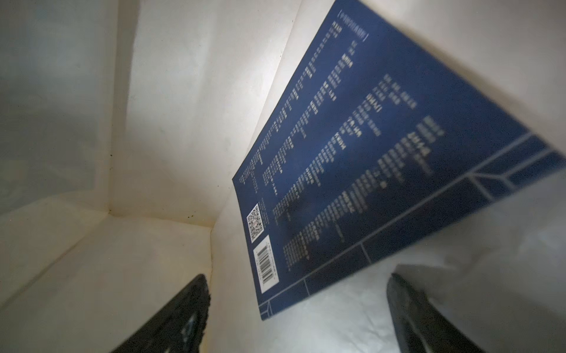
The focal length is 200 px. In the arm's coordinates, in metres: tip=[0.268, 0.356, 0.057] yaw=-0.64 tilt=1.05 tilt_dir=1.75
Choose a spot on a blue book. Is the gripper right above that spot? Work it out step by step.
Blue book: pixel (384, 151)
Where the gripper would land: (343, 271)
Error right in the picture ≈ 0.032 m
Error up in the picture ≈ 0.061 m
Picture right, in the arm's axes = (cos(yaw), sin(yaw)) = (cos(-0.64), sin(-0.64)) = (0.802, -0.597)
Picture up, in the arm's axes = (-sin(yaw), cos(yaw)) = (0.597, 0.802)
Move = error right · picture right + error up · picture up = 0.032 · (0.802, -0.597) + 0.061 · (0.597, 0.802) = (0.062, 0.030) m
Goal = tip + move = (0.268, 0.356) + (0.062, 0.030) = (0.330, 0.386) m
Distance to move = √(0.062² + 0.030²) = 0.069 m
Lined up (within 0.02 m)? 0.069 ≥ 0.02, so no
